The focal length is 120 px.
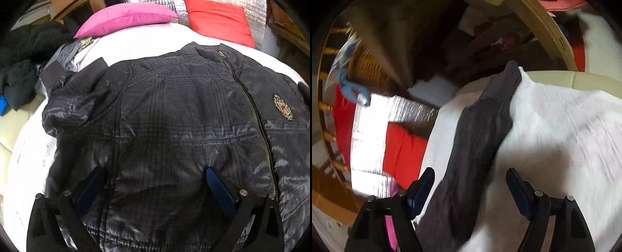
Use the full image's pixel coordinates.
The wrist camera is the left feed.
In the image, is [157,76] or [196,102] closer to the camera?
[196,102]

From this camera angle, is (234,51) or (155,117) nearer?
(155,117)

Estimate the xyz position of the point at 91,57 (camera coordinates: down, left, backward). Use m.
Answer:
(-0.300, 0.248, -0.355)

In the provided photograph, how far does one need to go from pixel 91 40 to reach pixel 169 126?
0.507 m

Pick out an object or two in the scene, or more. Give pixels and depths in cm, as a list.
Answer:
- white bed (147, 40): 30.6 cm

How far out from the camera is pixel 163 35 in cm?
29.5

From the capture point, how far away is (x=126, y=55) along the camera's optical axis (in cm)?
32.6

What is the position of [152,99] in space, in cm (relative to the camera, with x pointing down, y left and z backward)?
(-4.1, 0.2, -14.1)

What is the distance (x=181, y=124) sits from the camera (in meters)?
0.121

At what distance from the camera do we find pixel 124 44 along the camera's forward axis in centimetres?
32.0

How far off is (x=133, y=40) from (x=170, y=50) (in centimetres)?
13.7

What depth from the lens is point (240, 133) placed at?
0.102m

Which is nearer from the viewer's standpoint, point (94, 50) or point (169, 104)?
point (169, 104)

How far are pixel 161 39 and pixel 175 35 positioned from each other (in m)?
0.052

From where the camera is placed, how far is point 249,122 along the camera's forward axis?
10.1 cm

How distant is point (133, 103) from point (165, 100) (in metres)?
0.039

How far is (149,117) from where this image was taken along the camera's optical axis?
0.418 ft

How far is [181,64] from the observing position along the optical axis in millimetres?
179
